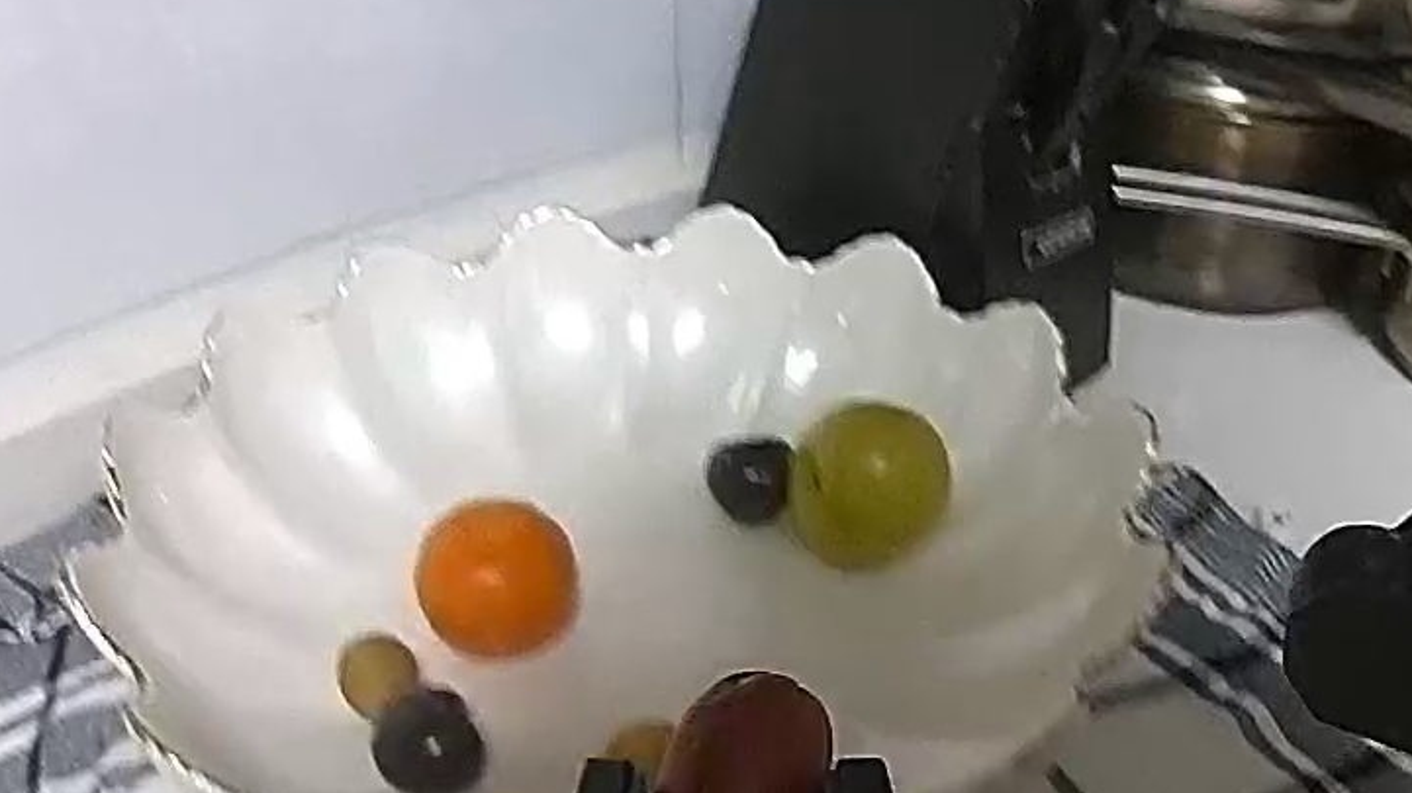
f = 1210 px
If a card slides sideways across the lens and the orange fruit located at (500, 582) is still visible after the green fruit located at (868, 476) is hidden, which side did the card come from, right or left?
[A] left
[B] right
Answer:
[B]
If someone said the green fruit located at (868, 476) is to the right of the orange fruit located at (500, 582) in this photo, would they be wrong?
[A] yes
[B] no
Answer:
[B]
